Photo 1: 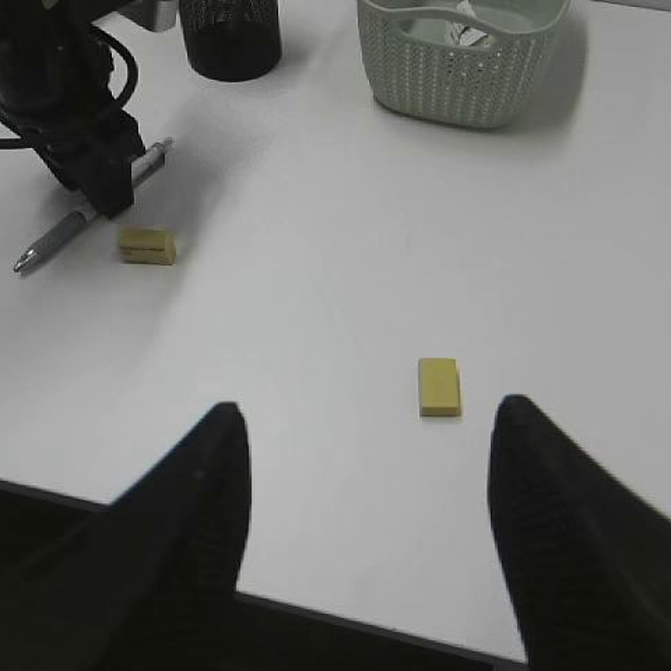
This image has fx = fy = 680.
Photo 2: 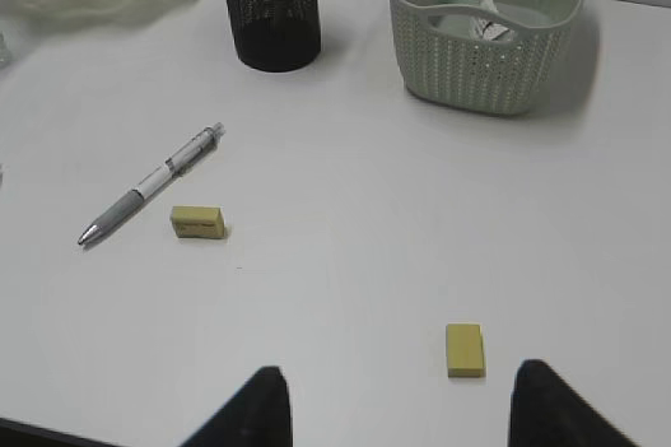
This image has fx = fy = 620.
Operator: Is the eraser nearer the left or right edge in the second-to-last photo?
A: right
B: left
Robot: A
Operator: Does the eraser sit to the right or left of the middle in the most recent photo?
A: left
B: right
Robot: B
